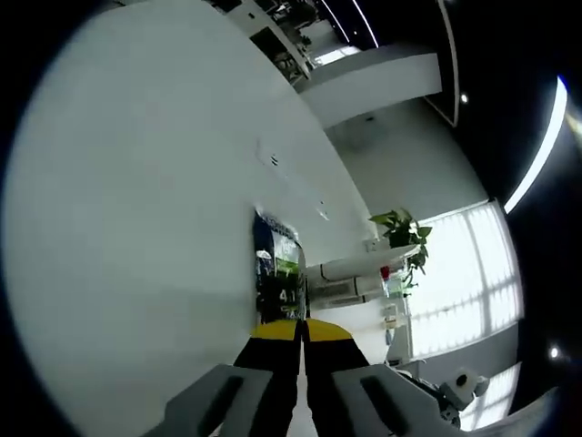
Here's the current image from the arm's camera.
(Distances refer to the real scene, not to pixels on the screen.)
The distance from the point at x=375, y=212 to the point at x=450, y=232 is 108 cm.
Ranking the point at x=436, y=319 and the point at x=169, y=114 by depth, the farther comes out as the point at x=436, y=319.
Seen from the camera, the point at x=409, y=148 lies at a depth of 237 cm.
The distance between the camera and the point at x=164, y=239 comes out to 13 cm.
